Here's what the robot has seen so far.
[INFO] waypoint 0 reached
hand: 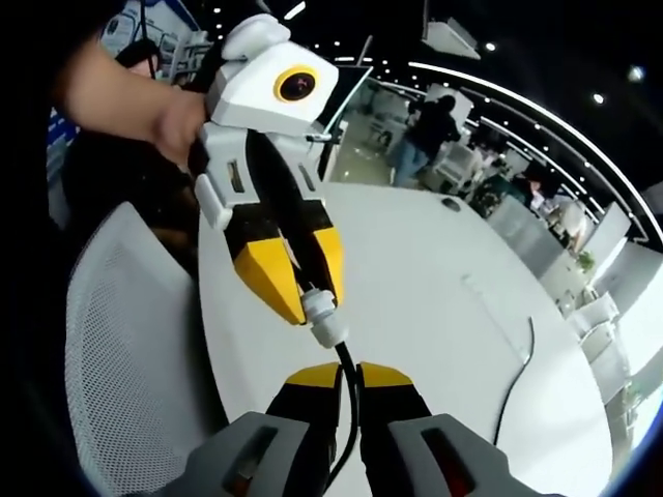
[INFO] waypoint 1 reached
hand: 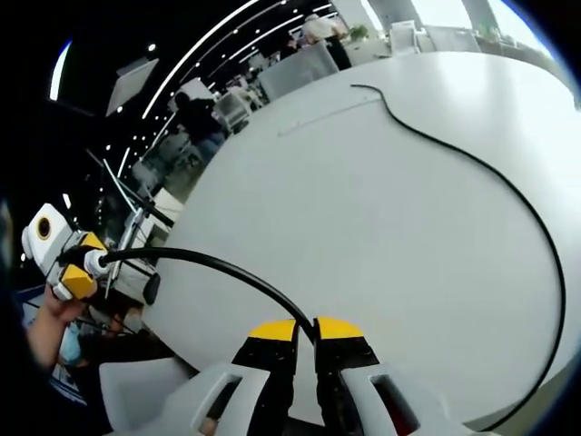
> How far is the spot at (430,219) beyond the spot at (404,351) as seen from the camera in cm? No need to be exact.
5
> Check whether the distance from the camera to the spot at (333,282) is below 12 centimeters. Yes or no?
No
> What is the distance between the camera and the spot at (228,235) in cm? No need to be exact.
35
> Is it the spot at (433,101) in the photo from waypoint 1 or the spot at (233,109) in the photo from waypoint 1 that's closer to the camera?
spot at (433,101) in the photo from waypoint 1
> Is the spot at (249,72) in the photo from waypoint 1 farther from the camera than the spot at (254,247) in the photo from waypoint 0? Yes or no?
Yes
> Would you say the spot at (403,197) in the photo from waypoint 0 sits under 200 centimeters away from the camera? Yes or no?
Yes
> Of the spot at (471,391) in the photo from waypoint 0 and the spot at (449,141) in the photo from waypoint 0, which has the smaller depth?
spot at (471,391) in the photo from waypoint 0
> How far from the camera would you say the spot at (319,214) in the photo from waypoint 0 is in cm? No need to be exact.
14
